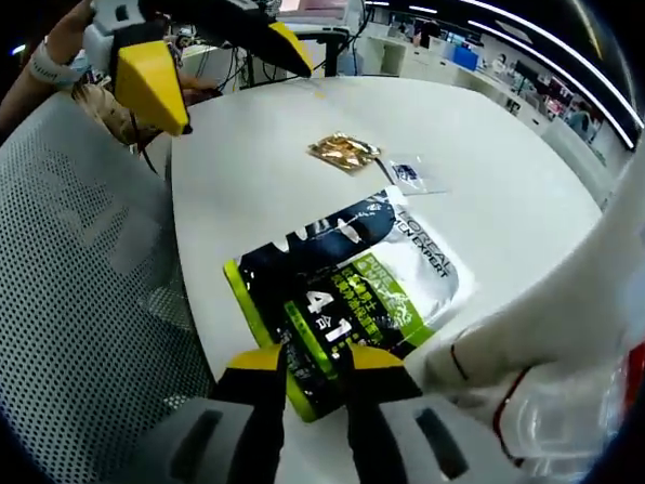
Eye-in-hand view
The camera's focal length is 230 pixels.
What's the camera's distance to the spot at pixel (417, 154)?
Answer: About 247 millimetres.
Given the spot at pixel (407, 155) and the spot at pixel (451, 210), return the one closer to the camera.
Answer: That would be the spot at pixel (451, 210).
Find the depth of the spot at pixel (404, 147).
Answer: Approximately 252 millimetres.
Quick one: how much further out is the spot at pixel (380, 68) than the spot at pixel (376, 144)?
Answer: 2504 millimetres more distance.
